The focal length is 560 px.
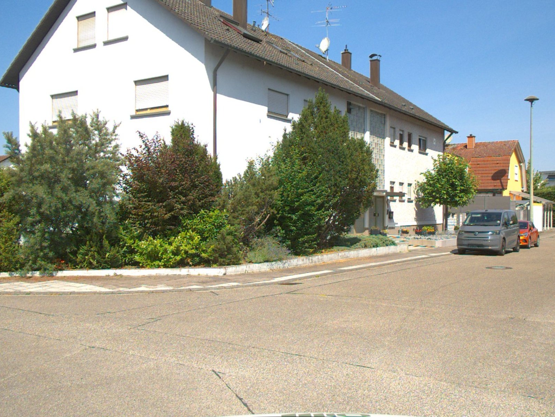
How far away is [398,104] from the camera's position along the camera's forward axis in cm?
3134

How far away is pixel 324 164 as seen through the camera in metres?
18.1

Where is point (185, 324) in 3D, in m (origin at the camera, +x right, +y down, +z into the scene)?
(-1.29, 1.55, 7.97)

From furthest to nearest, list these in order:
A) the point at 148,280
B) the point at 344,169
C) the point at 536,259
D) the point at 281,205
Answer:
the point at 536,259 > the point at 344,169 > the point at 281,205 > the point at 148,280

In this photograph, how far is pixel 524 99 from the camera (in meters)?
46.4

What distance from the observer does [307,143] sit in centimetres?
1862

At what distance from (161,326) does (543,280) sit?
10.1 m

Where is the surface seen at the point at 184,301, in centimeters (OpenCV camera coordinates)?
(-168, 159, 1018)

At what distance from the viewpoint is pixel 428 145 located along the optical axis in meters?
34.6

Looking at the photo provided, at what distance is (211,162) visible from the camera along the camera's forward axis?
15.8 m

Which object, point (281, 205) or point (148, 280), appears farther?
point (281, 205)

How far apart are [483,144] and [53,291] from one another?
5191 centimetres

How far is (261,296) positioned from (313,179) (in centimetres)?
789

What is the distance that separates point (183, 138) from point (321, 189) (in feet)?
15.9

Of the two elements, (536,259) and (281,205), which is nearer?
(281,205)

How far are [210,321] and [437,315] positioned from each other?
11.3 feet

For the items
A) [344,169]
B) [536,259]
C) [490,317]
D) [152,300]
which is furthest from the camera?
[536,259]

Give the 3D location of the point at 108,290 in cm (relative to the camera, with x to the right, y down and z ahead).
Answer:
(-345, 158, 1153)

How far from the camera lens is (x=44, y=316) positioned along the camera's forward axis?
8762mm

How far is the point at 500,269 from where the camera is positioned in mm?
16430

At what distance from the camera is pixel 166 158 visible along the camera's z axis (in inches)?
560

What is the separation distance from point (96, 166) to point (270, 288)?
4.75 m
